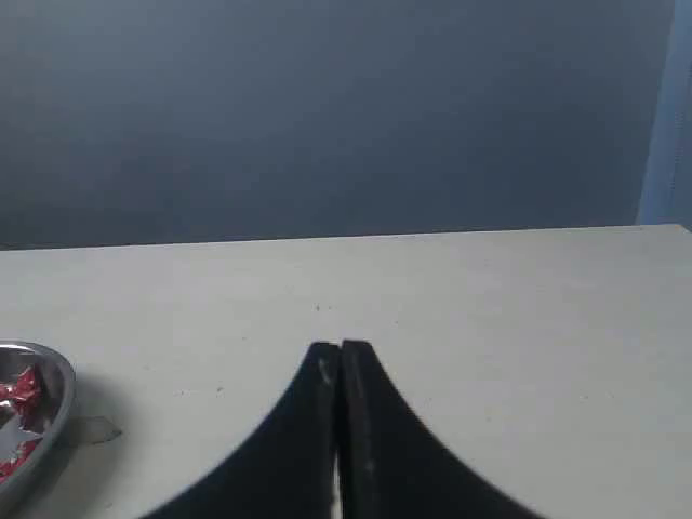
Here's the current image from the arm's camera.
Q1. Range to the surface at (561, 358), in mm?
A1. Looks like 432 mm.

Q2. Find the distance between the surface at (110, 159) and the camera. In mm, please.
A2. Somewhere near 863 mm.

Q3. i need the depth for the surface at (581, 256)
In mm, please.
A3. Maybe 579 mm.

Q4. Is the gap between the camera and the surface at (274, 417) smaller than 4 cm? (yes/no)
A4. No.

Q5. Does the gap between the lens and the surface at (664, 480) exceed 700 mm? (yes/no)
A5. No.

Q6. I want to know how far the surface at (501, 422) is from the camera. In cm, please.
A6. Looks like 38 cm.

